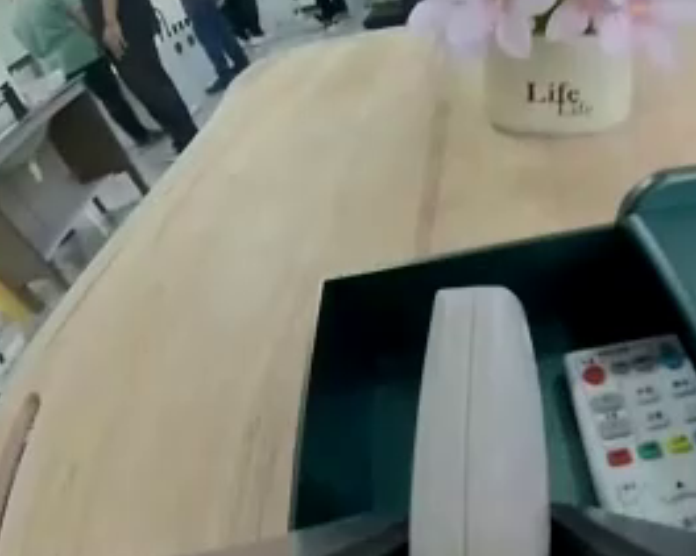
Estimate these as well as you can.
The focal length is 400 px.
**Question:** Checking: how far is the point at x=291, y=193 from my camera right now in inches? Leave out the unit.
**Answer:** 12.8

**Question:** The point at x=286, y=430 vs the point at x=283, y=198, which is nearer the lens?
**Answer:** point at x=286, y=430

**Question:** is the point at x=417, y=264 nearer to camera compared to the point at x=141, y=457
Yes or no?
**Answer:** yes

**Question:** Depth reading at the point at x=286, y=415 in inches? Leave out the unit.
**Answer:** 7.4

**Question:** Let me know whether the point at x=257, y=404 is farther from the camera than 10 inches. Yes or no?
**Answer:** no

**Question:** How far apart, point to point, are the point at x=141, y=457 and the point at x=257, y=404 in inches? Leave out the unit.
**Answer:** 2.9

